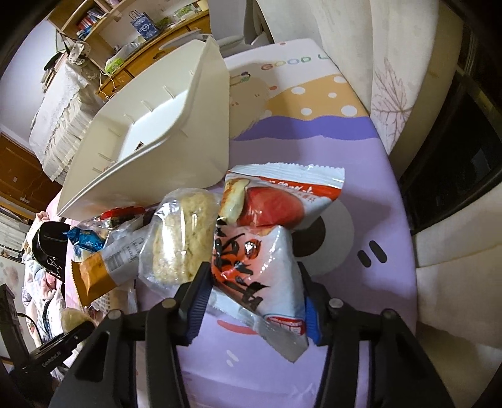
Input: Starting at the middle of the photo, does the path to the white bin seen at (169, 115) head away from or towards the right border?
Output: away from
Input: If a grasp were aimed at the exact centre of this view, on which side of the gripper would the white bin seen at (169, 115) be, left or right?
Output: left
